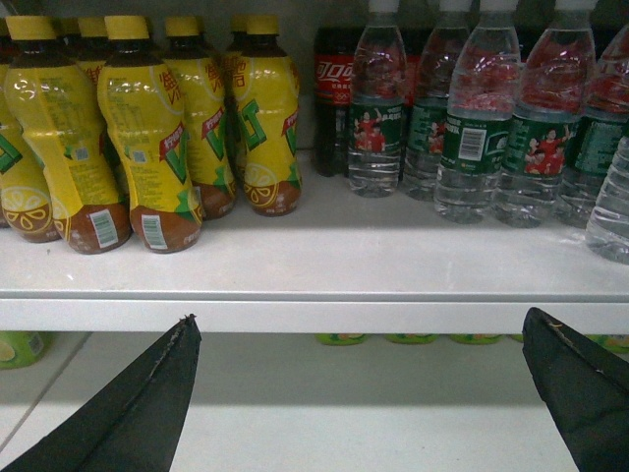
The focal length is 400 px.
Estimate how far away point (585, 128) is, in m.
0.387
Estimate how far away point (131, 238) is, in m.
0.406
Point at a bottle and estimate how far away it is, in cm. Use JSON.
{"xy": [141, 98], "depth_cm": 30.7}
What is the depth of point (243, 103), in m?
0.386
